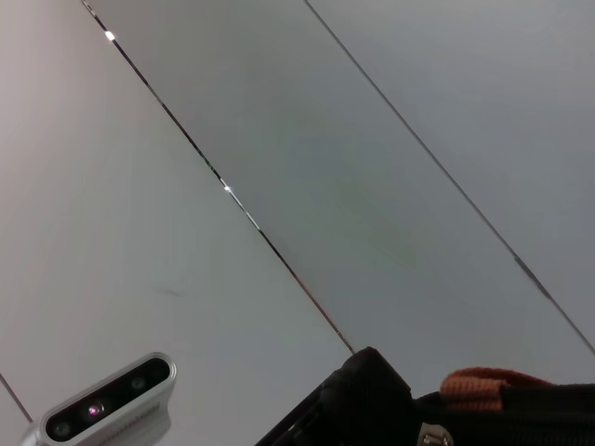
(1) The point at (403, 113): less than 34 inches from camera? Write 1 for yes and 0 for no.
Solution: 1
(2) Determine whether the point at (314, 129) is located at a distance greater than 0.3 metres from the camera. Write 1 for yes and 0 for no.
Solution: 1
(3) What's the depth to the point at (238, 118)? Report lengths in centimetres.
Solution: 74.7 centimetres
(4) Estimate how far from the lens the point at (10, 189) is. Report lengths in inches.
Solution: 31.1 inches
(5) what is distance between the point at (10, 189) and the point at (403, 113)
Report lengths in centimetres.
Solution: 56.4 centimetres
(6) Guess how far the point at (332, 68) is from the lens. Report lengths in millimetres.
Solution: 577 millimetres
